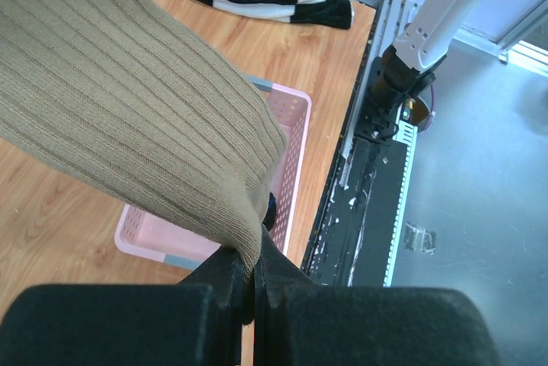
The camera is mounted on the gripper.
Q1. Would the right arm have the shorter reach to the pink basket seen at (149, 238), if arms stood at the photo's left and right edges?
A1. no

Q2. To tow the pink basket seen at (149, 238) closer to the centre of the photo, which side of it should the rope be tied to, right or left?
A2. right

